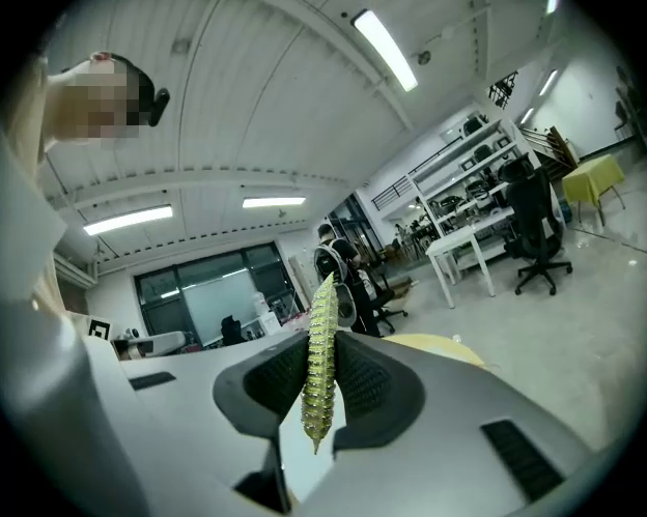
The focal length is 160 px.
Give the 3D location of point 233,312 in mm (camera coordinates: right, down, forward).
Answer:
(-2180, 1322, 3420)

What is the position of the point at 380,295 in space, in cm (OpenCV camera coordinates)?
(85.3, 56.7, 226.6)

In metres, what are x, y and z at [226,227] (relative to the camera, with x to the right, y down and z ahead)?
(-2.266, -0.721, 3.290)

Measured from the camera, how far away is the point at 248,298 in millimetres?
3749

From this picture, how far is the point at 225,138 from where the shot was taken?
1417 millimetres

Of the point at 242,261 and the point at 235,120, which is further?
the point at 242,261

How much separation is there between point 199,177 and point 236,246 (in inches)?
96.21

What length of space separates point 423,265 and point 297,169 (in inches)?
132.23

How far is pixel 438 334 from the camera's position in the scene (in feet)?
4.544

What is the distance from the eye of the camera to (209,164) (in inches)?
64.03

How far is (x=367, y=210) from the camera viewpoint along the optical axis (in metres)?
6.722

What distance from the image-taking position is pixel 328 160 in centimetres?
272.4

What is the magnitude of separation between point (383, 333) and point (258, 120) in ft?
10.563

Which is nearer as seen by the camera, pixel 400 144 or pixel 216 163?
pixel 216 163

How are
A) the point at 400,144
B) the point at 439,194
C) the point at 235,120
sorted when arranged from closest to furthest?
the point at 235,120, the point at 439,194, the point at 400,144

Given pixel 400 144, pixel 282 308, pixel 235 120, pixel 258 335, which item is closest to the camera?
pixel 235 120

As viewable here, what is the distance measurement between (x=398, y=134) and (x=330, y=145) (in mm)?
1668

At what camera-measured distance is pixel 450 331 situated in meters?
1.304

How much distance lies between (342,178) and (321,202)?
101.6cm

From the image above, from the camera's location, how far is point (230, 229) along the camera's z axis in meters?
3.467

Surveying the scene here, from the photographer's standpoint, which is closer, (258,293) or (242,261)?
(258,293)

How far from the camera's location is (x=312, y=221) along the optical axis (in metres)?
5.195

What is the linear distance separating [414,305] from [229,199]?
3.730 meters
